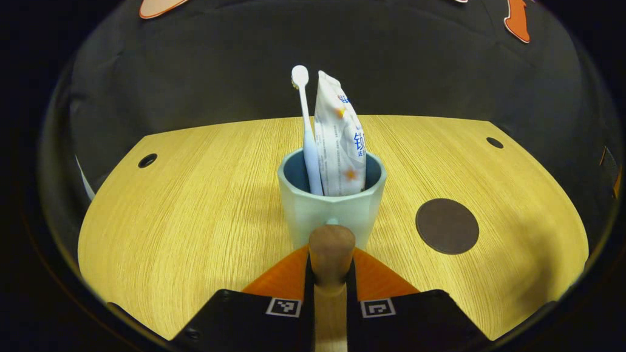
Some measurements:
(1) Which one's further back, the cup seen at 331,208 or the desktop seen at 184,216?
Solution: the desktop
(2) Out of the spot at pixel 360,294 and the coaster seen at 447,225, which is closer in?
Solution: the spot at pixel 360,294
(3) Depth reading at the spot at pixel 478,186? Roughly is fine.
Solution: about 23 cm
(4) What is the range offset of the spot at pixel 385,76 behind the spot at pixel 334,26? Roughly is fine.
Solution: about 9 cm
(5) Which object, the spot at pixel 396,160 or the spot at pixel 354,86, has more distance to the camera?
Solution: the spot at pixel 354,86
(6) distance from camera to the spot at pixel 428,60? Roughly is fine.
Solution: about 32 cm
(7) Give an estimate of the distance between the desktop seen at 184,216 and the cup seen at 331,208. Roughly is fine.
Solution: about 21 cm
